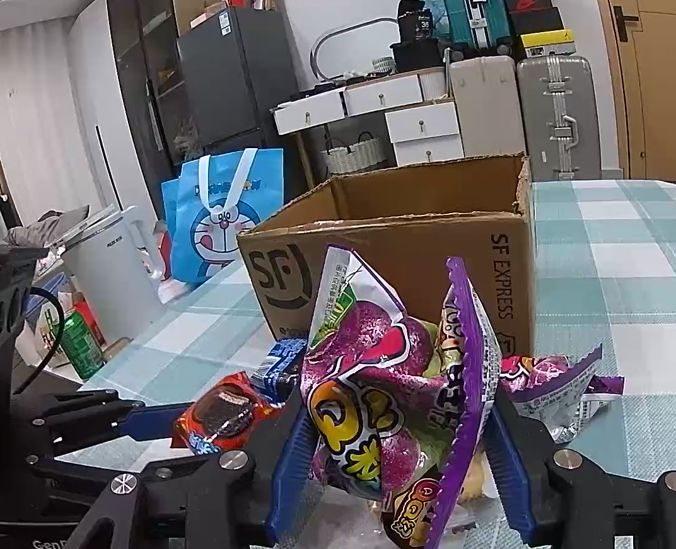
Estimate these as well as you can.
> Work out how far the surface at (591, 213) is from the camera's viewpoint.
A) 69.7cm
B) 120.4cm
C) 40.4cm
C) 40.4cm
> Need depth of the surface at (488, 196) from the camera.
A) 147.8cm
B) 31.7cm
C) 14.7cm
D) 68.5cm
B) 31.7cm
> between the surface at (231, 197) and the surface at (669, 375) which is further from camera
A) the surface at (669, 375)
B) the surface at (231, 197)
B) the surface at (231, 197)
> Please tell me whether the surface at (284, 237) or the surface at (75, 222) is farther from the camera.
A) the surface at (75, 222)
B) the surface at (284, 237)
A) the surface at (75, 222)
> How far off is the surface at (163, 79) from whoever took this picture?
A) 286.1cm
B) 554.7cm
A) 286.1cm
> From the surface at (231, 197), how far is the surface at (284, 237)?
A) 51.6cm
B) 30.3cm
A) 51.6cm
